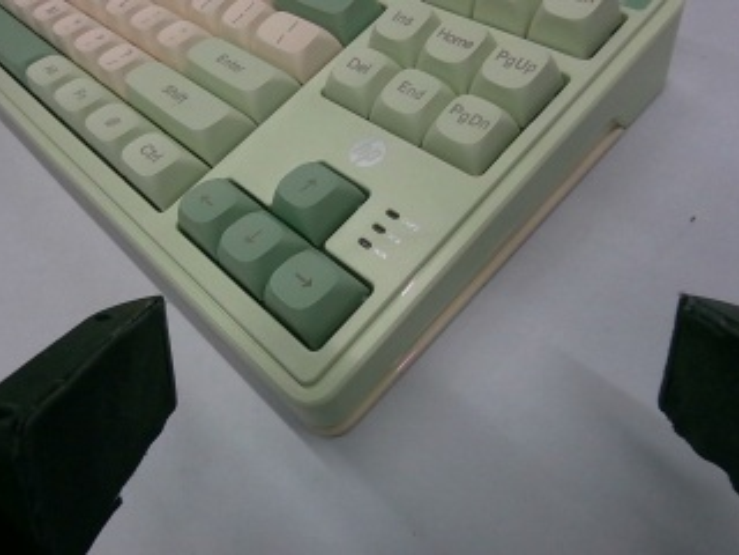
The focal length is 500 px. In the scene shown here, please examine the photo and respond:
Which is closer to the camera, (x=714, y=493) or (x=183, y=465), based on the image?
(x=714, y=493)

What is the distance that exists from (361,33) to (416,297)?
9.3cm

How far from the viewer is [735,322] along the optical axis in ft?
0.232

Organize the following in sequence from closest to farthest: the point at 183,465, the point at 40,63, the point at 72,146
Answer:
the point at 183,465, the point at 72,146, the point at 40,63

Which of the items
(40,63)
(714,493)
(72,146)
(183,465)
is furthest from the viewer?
(40,63)

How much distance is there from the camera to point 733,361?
71mm

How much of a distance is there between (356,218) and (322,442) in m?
0.055

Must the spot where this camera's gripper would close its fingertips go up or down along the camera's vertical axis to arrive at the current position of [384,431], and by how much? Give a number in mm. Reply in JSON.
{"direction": "down", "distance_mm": 30}

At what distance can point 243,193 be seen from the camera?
132 millimetres

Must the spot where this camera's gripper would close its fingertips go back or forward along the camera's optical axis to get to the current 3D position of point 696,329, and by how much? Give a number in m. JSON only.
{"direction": "back", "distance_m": 0.036}

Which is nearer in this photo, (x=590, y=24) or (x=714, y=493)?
(x=714, y=493)

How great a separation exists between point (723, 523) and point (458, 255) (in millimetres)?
75

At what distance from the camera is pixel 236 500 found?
118 millimetres

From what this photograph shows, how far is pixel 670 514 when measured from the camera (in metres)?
0.101

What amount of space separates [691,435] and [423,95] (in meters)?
0.095

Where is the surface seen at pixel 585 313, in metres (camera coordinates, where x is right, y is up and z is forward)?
(0.055, -0.009, 0.127)

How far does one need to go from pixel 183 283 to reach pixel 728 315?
11.2 cm

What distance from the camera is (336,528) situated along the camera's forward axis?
0.111 m

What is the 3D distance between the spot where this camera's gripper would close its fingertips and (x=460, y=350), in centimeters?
2.4

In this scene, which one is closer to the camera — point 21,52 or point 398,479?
point 398,479

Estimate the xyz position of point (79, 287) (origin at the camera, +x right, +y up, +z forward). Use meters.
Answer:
(-0.091, -0.003, 0.158)

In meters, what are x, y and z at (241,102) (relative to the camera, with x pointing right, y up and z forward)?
(-0.038, 0.051, 0.148)

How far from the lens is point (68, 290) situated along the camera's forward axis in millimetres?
158

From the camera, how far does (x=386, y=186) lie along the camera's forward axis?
12.6 cm

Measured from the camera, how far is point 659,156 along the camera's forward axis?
148mm

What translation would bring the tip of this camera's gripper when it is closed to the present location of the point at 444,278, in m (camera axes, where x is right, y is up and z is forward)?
(0.009, 0.006, 0.004)
